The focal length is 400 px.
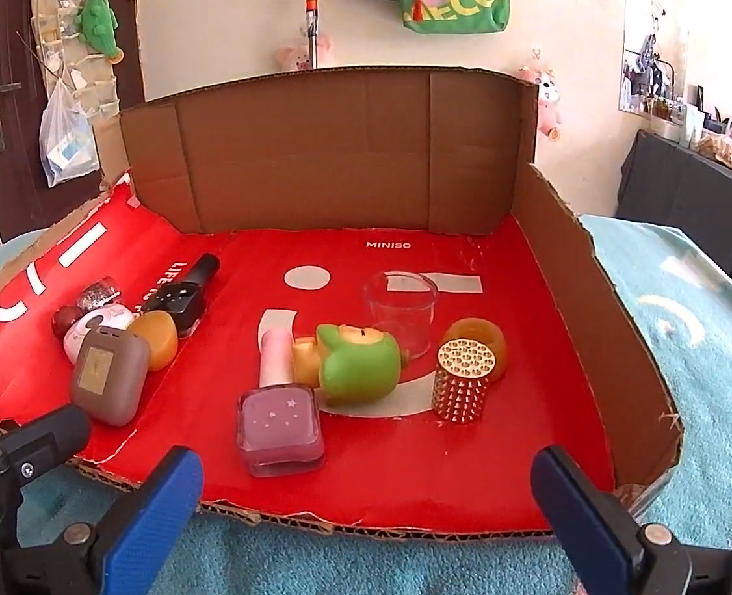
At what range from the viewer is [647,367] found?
0.10m

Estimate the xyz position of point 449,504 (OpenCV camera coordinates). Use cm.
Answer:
(3.3, 7.9, 13.7)

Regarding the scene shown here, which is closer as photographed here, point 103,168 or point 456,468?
point 456,468

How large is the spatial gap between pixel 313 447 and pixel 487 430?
0.08 m

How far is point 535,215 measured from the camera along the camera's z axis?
0.24 m

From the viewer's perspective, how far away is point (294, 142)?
30.3 centimetres

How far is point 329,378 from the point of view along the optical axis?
158 millimetres

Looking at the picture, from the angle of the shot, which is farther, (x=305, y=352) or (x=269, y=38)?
(x=269, y=38)

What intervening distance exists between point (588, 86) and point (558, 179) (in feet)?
1.25

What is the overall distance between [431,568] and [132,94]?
1.62 meters

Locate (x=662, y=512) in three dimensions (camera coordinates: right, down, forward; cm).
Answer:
(13.1, 9.0, 11.9)

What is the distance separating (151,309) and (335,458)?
0.477 feet

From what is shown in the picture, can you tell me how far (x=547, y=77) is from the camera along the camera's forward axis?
1.06m

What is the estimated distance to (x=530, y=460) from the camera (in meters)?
0.15

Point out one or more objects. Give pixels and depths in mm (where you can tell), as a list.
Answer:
- cardboard tray (326, 158): 309 mm
- taupe square case (108, 369): 166 mm
- black bottle (183, 291): 232 mm
- clear glass (401, 311)
- pink nail polish bottle (279, 405): 158 mm
- orange disc (157, 340): 195 mm

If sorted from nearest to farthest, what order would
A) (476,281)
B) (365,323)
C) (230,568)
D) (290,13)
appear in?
(230,568), (365,323), (476,281), (290,13)

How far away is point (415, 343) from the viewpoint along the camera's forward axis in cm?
21.3

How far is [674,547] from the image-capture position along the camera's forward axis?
0.165 feet
